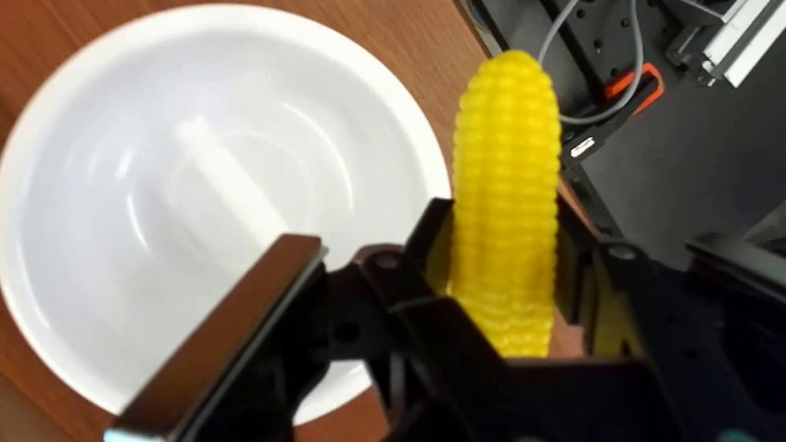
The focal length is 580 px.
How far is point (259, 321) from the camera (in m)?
0.101
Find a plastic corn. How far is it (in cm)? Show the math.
Location: (507, 145)
Endpoints: (454, 201), (555, 205)
Size in pixels = sqrt((555 - 454)**2 + (205 - 201)**2) = 101 px
Real size ~ 2.6 cm
Depth = focal length * real size / size in pixels = 580 * 2.6 / 101 = 14.9 cm
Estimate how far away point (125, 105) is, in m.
0.285
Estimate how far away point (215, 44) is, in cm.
28.1
